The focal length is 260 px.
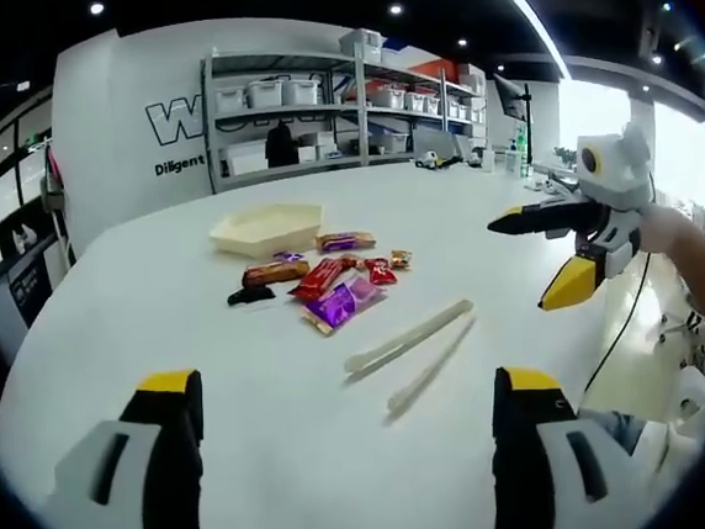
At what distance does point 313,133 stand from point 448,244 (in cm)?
247.7

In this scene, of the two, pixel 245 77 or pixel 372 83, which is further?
pixel 372 83

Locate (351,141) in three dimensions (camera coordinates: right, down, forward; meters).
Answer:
(-0.001, -1.450, 2.827)

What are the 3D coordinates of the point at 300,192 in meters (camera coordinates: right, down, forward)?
(-0.165, -0.226, 0.790)

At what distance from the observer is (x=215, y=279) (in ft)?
1.052

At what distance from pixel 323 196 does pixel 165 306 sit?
1.773 ft

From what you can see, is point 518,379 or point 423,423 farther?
point 423,423

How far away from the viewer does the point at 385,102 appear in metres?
2.593

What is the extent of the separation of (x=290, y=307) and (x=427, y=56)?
483.0cm

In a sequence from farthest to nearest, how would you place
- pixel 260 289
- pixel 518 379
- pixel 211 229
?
pixel 211 229 > pixel 260 289 > pixel 518 379

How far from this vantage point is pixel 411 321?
0.782 ft

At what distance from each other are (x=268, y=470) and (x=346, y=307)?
0.162 metres

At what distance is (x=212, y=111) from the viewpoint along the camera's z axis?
1.541 metres

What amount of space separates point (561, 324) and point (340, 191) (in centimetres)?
69.0

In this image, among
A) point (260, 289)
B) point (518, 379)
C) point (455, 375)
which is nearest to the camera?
point (518, 379)

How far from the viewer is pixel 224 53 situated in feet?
4.517

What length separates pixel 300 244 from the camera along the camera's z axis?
0.386 meters

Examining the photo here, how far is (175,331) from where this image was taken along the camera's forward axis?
0.224 metres

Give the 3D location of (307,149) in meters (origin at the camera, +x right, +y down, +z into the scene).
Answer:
(-0.449, -1.153, 2.416)

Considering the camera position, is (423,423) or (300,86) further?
(300,86)

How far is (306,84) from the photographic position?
6.245 feet

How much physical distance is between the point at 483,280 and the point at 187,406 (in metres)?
0.315

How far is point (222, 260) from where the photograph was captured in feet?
1.227
